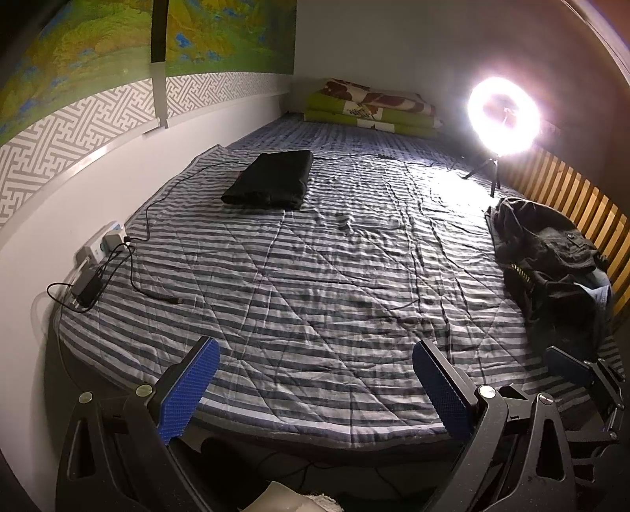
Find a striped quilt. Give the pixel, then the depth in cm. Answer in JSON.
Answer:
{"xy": [315, 256], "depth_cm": 45.4}

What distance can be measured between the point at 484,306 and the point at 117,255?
0.798 m

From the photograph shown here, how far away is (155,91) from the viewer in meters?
0.421

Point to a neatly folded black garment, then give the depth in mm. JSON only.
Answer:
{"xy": [272, 179], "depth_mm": 607}

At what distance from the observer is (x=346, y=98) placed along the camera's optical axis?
1.302m

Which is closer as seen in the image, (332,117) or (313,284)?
(313,284)

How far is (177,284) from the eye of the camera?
39.0 centimetres

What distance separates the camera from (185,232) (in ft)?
1.633

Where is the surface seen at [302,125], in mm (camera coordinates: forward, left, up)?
(1337, 99, 887)

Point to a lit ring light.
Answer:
(503, 114)

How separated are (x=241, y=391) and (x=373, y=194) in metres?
0.580

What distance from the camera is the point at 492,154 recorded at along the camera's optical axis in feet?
2.336

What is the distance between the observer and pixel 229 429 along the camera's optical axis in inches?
9.00

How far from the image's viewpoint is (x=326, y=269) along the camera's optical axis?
43.0cm

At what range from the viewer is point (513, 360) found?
0.284m

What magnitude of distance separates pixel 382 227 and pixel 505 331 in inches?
13.52

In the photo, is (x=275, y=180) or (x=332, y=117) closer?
(x=275, y=180)

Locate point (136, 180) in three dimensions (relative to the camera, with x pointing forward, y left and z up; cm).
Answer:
(51.8, 52.4, 24.7)

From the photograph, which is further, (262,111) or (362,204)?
(262,111)

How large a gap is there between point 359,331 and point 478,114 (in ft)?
3.016
